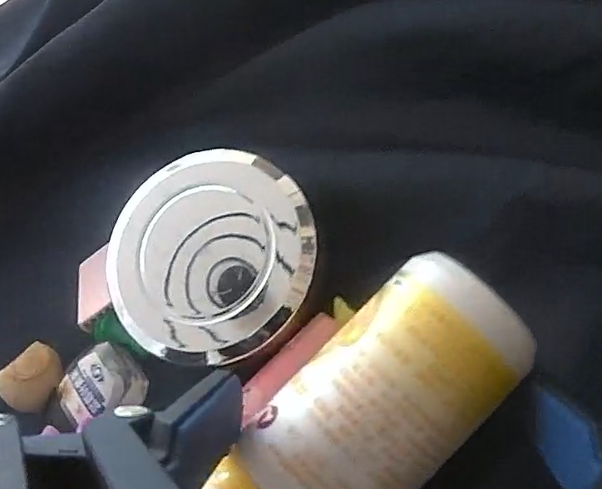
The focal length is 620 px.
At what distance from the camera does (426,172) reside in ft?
0.58

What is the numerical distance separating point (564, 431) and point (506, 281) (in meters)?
0.06

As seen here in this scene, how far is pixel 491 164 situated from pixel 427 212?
2.3cm

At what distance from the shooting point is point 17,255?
266 mm

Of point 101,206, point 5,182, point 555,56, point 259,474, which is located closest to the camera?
point 259,474

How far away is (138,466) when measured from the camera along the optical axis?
78 mm

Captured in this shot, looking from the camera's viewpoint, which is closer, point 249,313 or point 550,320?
point 550,320

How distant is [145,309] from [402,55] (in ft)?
0.38

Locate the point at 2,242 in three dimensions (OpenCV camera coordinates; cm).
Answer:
(-14.6, -0.1, 27.7)

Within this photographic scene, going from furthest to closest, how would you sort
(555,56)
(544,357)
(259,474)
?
(555,56) > (544,357) > (259,474)

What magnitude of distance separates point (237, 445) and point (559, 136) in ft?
0.38

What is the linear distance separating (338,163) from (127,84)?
0.13 meters

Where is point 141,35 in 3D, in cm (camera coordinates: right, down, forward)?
(-7.4, -9.3, 26.3)

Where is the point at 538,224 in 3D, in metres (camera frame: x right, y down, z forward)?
(0.061, -0.005, 0.152)

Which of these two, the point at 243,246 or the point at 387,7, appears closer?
the point at 243,246

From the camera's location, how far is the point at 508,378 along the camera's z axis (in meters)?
0.12

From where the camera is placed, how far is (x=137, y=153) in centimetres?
25.2

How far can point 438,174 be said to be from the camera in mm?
174

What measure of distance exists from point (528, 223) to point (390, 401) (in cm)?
6.7

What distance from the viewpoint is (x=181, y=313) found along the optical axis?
0.17 m

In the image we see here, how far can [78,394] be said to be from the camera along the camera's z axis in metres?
0.19

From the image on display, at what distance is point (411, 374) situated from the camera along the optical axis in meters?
0.12

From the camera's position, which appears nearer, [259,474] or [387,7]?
[259,474]
